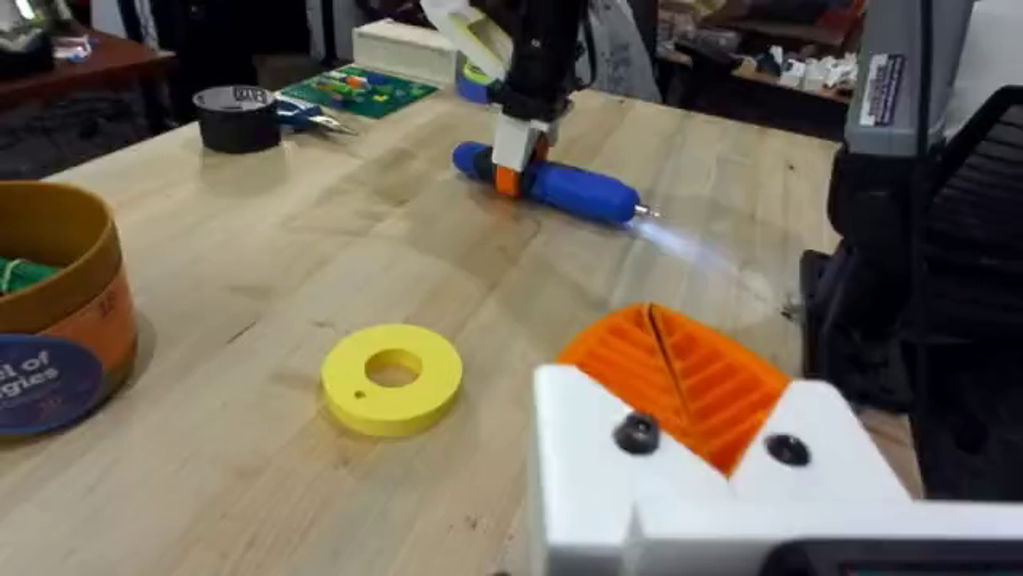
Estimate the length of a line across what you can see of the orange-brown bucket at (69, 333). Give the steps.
Actual span ≈ 14.5 cm
Edge pixels: (68, 186), (68, 424)
Span in pixels = 424 - 186 = 238 px
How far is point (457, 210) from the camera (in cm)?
58.8
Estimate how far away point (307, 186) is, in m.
0.60
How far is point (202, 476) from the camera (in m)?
0.32
